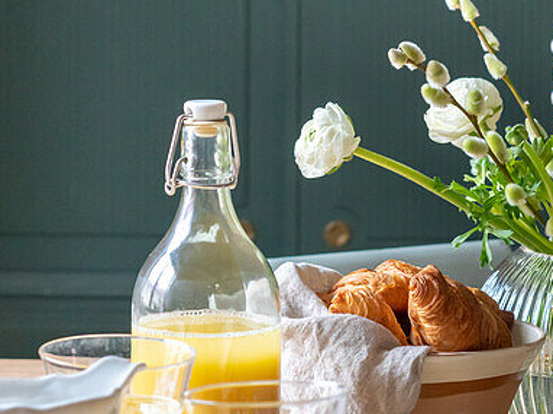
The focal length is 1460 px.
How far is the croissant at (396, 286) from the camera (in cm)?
105.2
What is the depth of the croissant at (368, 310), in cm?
103.0
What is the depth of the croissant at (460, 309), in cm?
100.7
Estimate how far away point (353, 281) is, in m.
1.06
